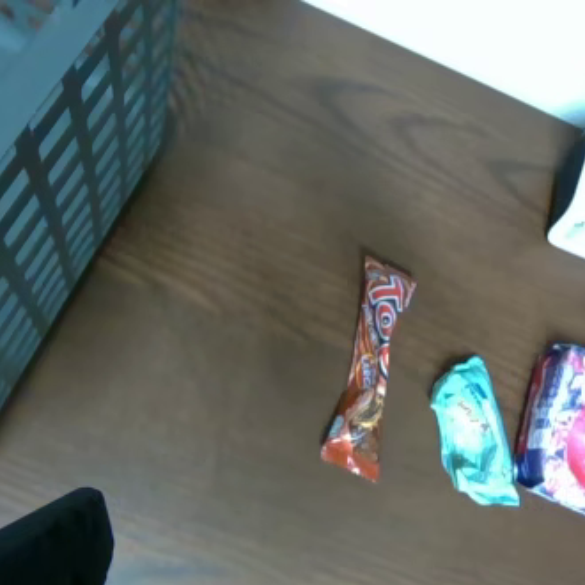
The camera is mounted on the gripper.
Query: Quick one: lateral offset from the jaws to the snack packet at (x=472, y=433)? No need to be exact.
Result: It comes to 0.08 meters to the right.
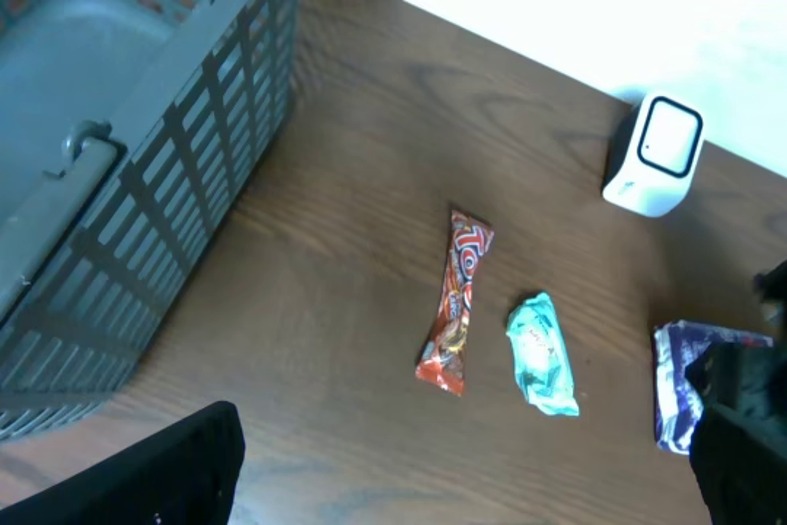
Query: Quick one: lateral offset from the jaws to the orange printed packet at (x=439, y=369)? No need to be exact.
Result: It comes to 0.02 meters to the left.
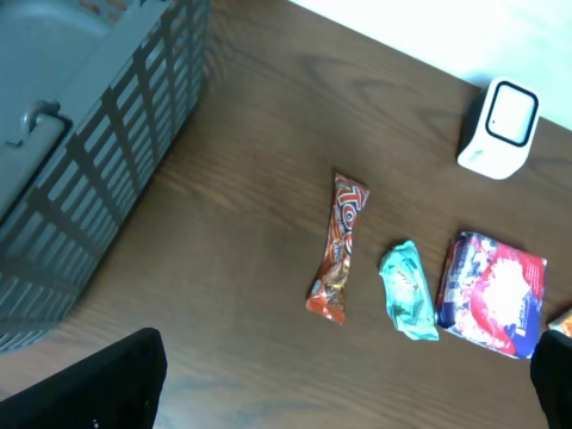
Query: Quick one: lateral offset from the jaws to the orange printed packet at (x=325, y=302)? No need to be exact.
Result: It comes to 0.02 meters to the left.
